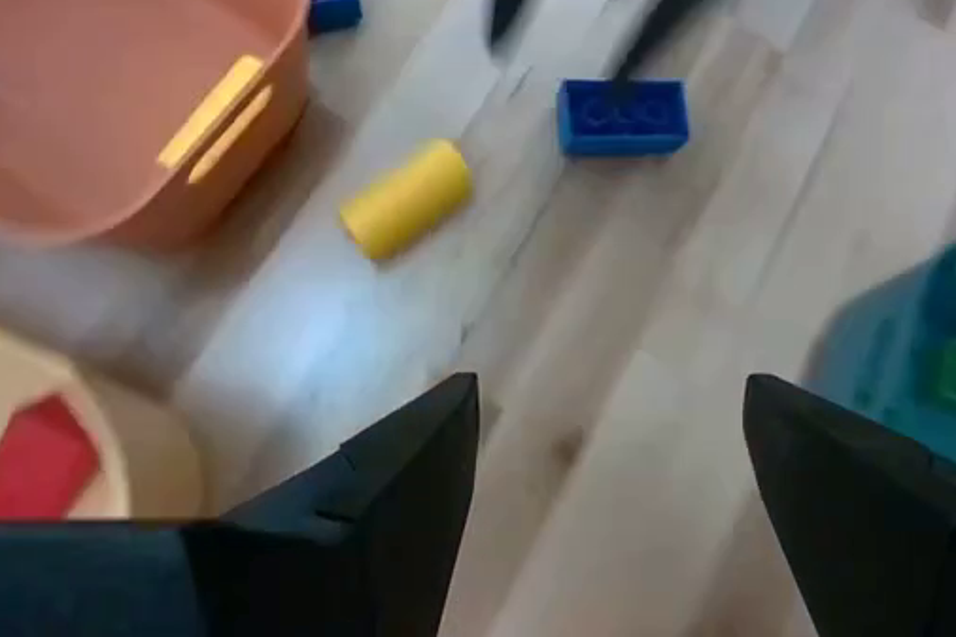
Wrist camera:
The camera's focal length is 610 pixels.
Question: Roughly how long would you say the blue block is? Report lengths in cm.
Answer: The actual length of the blue block is close to 6.8 centimetres.

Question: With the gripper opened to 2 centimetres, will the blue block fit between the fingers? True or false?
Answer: false

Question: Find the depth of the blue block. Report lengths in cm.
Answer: From the lens, the blue block is about 31.3 centimetres away.

